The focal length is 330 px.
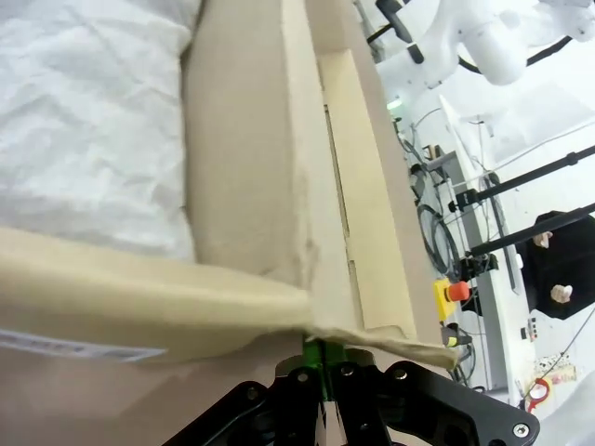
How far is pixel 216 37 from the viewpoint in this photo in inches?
4.93

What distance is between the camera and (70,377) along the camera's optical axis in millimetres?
110

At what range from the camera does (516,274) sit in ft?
3.508

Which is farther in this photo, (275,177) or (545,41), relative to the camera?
(545,41)

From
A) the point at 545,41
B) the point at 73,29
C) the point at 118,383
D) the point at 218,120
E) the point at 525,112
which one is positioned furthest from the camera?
the point at 525,112

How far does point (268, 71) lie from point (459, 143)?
3.628ft

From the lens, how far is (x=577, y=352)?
165.5cm

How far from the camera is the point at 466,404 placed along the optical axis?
7.6 centimetres

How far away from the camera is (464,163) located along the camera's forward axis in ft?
3.175

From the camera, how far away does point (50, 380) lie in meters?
0.103

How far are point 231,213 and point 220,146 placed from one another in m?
0.025

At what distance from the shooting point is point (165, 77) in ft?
0.325

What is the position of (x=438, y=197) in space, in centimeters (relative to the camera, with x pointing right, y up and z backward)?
(38.9, 12.9, -91.8)

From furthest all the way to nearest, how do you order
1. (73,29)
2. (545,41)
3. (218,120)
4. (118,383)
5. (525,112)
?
(525,112) > (545,41) > (118,383) > (218,120) > (73,29)

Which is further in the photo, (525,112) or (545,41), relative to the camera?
(525,112)

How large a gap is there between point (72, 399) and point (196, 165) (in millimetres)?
111

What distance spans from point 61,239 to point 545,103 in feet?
4.498

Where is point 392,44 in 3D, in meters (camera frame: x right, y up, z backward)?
(0.941, 2.100, -3.065)

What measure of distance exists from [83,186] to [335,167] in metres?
0.272

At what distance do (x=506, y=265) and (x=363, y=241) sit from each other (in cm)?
96.9

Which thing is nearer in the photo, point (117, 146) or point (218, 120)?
point (117, 146)

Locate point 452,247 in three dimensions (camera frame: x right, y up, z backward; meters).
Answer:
(0.406, -0.016, -0.861)

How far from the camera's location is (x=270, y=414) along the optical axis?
87 millimetres
